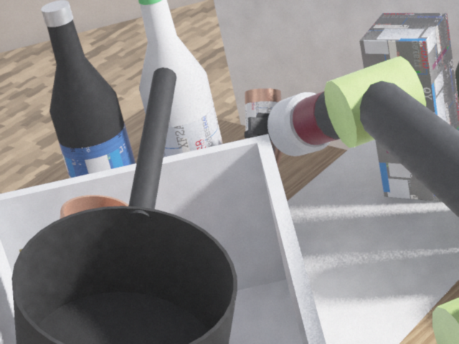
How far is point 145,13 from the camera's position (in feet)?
4.14

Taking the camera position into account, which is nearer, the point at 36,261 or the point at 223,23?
the point at 36,261

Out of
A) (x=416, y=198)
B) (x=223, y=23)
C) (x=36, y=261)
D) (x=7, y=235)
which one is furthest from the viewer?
(x=223, y=23)

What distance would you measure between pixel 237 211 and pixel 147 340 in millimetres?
270

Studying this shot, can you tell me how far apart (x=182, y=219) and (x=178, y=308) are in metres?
0.09

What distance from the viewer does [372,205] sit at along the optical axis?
4.474 feet

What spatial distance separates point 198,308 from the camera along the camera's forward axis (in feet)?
3.27

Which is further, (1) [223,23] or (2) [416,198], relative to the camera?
(1) [223,23]

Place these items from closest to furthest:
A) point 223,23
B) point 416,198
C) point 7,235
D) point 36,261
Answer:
point 36,261 → point 7,235 → point 416,198 → point 223,23

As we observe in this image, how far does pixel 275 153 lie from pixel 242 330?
0.782 ft

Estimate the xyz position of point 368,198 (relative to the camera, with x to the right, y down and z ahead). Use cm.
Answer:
(16.0, 3.1, 137.7)

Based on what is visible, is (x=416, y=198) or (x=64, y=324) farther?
(x=416, y=198)

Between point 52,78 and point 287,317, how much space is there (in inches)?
94.45

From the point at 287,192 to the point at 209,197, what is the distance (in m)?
0.23

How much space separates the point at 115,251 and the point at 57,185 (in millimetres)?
218

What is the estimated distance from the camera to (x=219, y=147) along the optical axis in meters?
1.19

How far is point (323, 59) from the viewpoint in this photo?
1.69 m

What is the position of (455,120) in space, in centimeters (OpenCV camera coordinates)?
(25.3, -5.8, 134.3)

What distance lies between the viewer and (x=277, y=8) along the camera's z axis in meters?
1.70

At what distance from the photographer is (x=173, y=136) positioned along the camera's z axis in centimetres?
130.5

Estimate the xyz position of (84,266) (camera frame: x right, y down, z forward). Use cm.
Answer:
(-12.0, 7.8, 99.3)

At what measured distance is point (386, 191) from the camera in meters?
1.37

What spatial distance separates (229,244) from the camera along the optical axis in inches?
48.73
